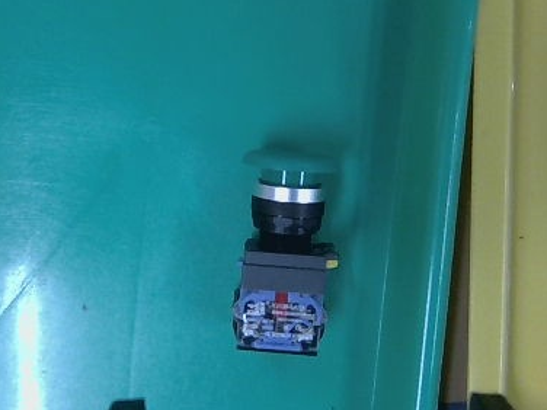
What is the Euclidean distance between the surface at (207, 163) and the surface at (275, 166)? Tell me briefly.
Around 36 millimeters.
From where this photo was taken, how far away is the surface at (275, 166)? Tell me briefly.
Looks like 269 millimeters.
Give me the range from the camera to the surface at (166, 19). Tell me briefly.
Its depth is about 285 millimeters.
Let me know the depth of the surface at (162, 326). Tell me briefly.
It's 293 millimeters away.
